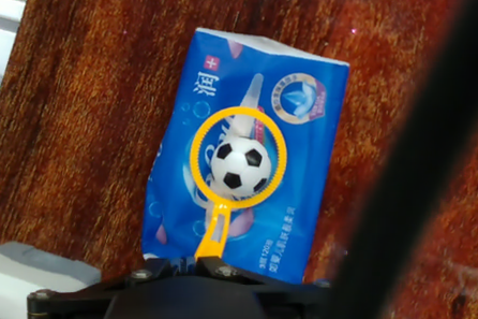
I'm curious how wide the ball at [241, 162] is. Report lengths in centimeters. Round it. Say it as you would aloud.
Answer:
Three centimetres
What distance is the blue pack at [239, 64] from the camera at (centimeters)? Round it. Say it as you would aloud.
Answer:
Twenty-nine centimetres
Along the viewing direction, how far away is the ball at [241, 162] (centimeters)? Round it. Say it as you would aloud.
Answer:
Twenty-seven centimetres
Judging from the image, how far is the ball at [241, 162] from the blue pack at [239, 64] (centimeters)? Round it. Say it as you would aloud.
Answer:
Six centimetres
